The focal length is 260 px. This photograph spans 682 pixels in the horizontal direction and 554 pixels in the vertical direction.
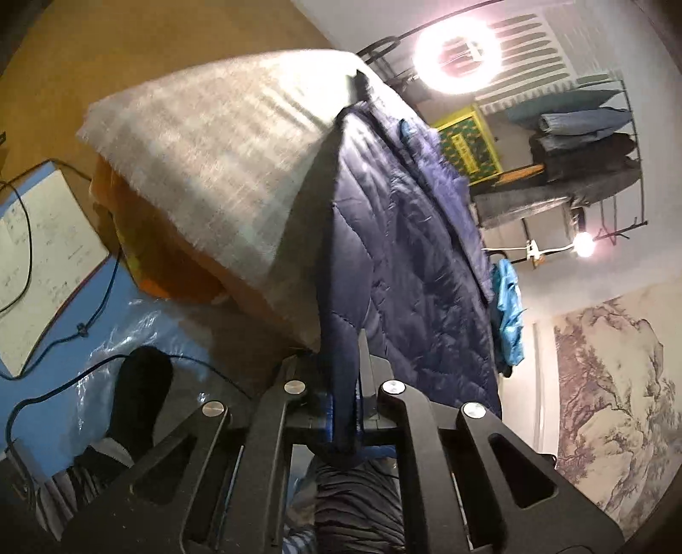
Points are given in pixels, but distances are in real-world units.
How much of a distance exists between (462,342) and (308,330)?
0.300 m

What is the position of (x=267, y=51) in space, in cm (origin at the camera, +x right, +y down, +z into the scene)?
(-30.6, -89.0, 76.6)

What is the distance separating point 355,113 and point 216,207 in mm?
233

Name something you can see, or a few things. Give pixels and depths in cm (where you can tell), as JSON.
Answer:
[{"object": "beige plaid bed cover", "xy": [221, 144], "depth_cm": 19.0}, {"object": "yellow box", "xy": [465, 144], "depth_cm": 103.8}, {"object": "navy quilted puffer jacket", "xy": [409, 239], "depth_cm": 34.3}, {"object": "clothes rack", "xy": [642, 177]}, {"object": "ring light", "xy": [456, 55]}]

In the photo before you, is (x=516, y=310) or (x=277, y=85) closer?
(x=277, y=85)

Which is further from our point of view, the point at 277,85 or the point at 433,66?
the point at 433,66

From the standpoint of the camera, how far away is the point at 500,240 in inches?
67.17

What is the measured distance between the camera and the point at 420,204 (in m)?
0.375

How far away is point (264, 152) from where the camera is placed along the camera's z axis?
0.739 ft

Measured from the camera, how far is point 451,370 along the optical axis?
1.150ft

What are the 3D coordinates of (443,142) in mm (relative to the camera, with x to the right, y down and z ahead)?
(472, -600, 1069)

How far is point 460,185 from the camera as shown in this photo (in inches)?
27.71

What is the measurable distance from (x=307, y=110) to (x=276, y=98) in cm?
4.7

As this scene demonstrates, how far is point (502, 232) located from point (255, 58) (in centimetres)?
191.4

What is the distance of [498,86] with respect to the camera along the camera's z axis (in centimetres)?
82.7

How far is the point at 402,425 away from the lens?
0.215 ft

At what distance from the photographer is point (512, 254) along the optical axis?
1729 mm

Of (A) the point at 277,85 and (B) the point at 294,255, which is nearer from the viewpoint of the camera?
(B) the point at 294,255
